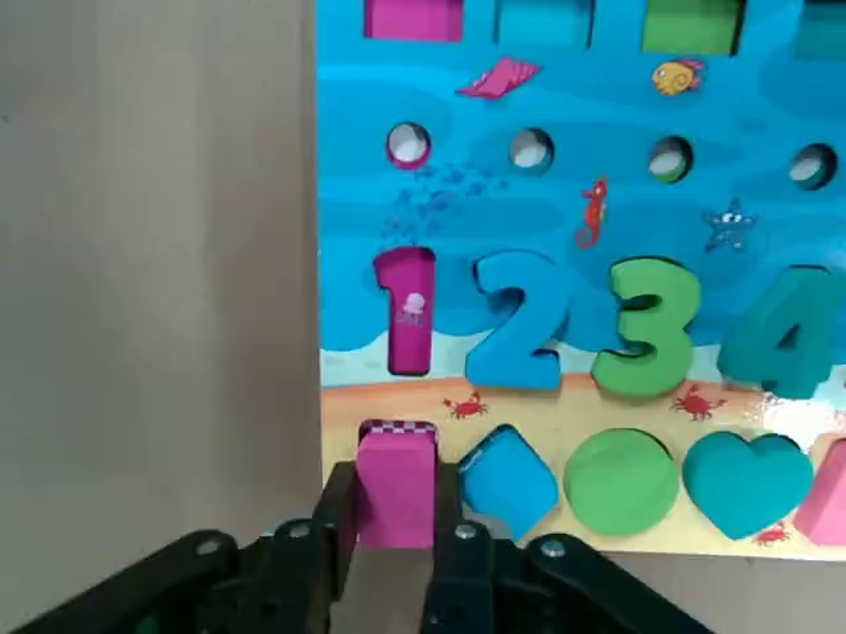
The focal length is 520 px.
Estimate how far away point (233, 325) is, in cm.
16.1
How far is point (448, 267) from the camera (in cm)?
15.3
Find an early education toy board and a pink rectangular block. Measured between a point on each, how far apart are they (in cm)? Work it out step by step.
Early education toy board: pixel (583, 197), depth ~ 14.8 cm
Pink rectangular block: pixel (394, 462), depth ~ 15.1 cm
Gap across the image ~ 9.5 cm
Depth gap = 15.1 - 14.8 = 0.3 cm
Distance = sqrt(gap across the image**2 + depth gap**2) = sqrt(9.5**2 + 0.3**2) = 9.5 cm
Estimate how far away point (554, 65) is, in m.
0.139
